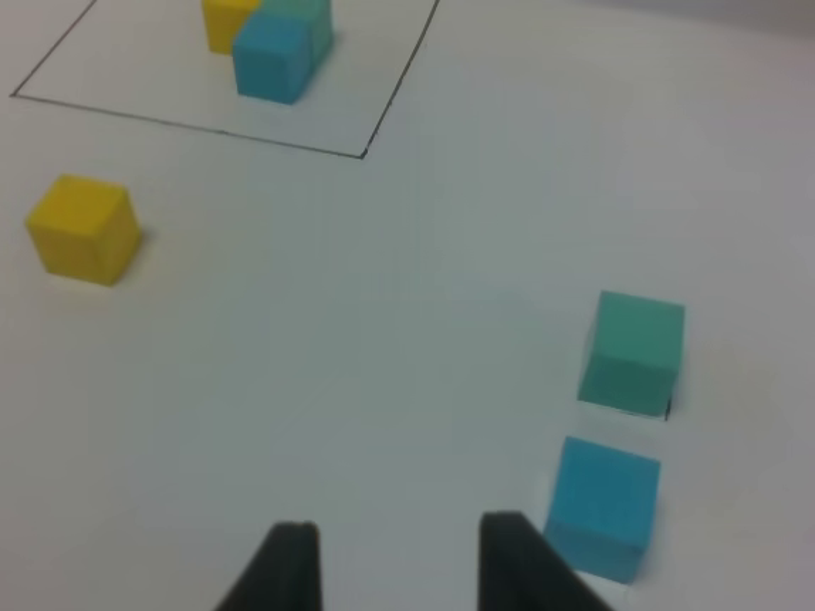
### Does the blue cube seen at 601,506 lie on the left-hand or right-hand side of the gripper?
In the photo, the blue cube seen at 601,506 is found to the right of the gripper.

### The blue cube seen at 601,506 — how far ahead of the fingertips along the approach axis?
Counting only the direction the gripper points, the blue cube seen at 601,506 is ahead of the jaw tips by 18.4 centimeters.

